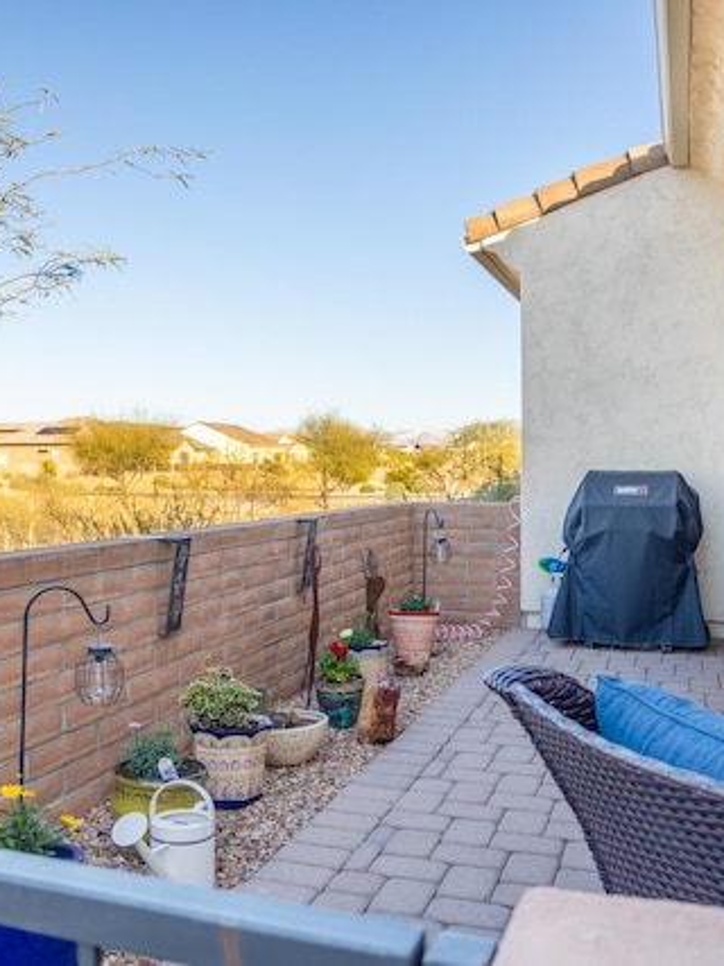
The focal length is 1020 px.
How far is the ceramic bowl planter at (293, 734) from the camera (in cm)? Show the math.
Endpoints: (266, 735), (328, 735)
Actual size ≈ 26.7 cm
Size in the image = 328 - 266 = 62 px
Distance = focal length * actual size / size in the image = 1020 * 26.7 / 62 = 439.3 cm
